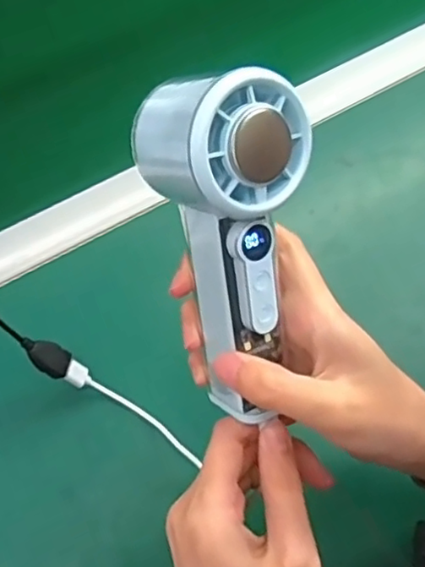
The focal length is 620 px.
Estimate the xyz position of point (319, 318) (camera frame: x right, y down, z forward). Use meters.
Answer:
(0.045, 0.015, 0.270)

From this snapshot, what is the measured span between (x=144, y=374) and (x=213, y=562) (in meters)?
0.181

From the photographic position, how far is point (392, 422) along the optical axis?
0.271 meters

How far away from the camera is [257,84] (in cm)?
23.5

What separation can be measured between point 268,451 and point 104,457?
0.162 metres

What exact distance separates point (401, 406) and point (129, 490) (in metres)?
0.204

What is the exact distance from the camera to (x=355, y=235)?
1.594 feet

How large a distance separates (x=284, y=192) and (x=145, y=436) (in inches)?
8.80

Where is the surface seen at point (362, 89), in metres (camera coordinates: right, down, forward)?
(0.162, -0.210, 0.666)

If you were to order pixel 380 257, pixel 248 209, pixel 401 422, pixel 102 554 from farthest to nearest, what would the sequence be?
pixel 380 257
pixel 102 554
pixel 401 422
pixel 248 209

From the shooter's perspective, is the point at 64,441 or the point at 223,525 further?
the point at 64,441

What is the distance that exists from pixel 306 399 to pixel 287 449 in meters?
0.037

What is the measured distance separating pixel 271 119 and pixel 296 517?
6.48 inches

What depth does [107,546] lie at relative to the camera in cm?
40.2

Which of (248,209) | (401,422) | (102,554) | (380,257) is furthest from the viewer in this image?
(380,257)

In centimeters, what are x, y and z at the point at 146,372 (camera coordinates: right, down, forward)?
(-4.5, 5.9, 42.8)

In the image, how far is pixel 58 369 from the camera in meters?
0.404

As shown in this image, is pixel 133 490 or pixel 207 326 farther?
pixel 133 490

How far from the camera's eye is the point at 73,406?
1.375 feet

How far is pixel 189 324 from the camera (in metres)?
0.300

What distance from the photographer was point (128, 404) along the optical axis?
1.389ft

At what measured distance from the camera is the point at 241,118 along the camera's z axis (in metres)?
0.230

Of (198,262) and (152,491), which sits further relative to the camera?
(152,491)
